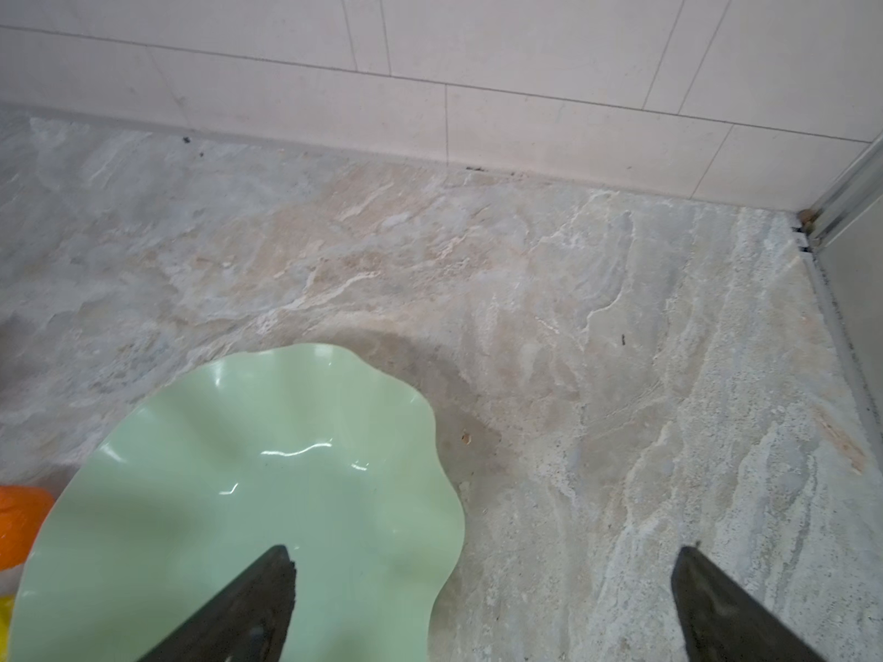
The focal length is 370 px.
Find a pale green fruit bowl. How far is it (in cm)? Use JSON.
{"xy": [282, 449], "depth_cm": 27.5}
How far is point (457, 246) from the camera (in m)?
0.391
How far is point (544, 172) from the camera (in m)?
0.467
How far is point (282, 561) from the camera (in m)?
0.088
